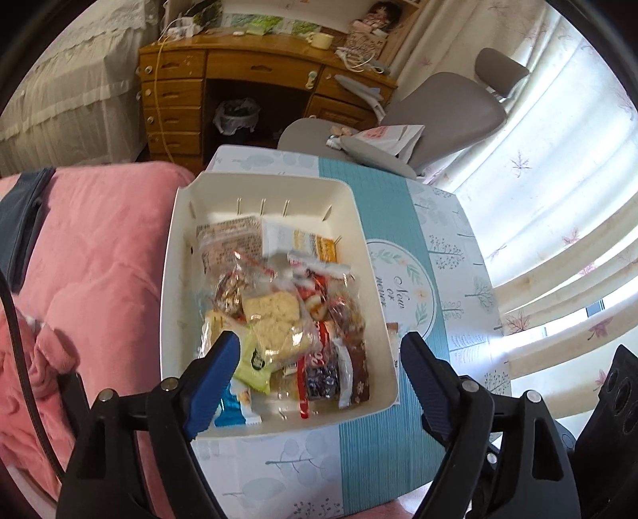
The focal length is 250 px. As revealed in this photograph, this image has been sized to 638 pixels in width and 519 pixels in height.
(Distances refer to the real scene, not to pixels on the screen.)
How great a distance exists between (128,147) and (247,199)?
1189 millimetres

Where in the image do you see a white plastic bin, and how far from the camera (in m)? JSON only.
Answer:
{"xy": [176, 280], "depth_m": 0.254}

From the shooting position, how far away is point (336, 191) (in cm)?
36.7

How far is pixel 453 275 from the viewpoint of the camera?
1.586ft

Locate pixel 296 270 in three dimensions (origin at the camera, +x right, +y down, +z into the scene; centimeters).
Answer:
(-2.6, -0.1, 31.1)

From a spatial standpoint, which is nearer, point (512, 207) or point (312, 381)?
point (312, 381)

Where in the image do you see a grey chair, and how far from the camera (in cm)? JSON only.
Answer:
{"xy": [447, 112], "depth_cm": 59.9}

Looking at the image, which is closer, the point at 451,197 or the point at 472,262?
the point at 472,262

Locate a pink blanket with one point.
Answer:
(92,280)

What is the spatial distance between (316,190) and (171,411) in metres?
0.352

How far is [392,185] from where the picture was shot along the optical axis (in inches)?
21.27

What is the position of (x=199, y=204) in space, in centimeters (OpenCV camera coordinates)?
(-17.9, -10.1, 33.3)

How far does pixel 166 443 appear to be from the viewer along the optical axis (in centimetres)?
4.7

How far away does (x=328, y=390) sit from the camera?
0.251 m

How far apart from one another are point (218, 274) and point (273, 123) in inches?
56.75

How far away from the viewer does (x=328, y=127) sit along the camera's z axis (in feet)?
2.992

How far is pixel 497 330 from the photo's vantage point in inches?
18.37

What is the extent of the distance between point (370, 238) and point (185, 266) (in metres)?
0.317

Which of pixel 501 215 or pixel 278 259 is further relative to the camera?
pixel 501 215

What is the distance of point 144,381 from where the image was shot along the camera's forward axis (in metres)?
0.342
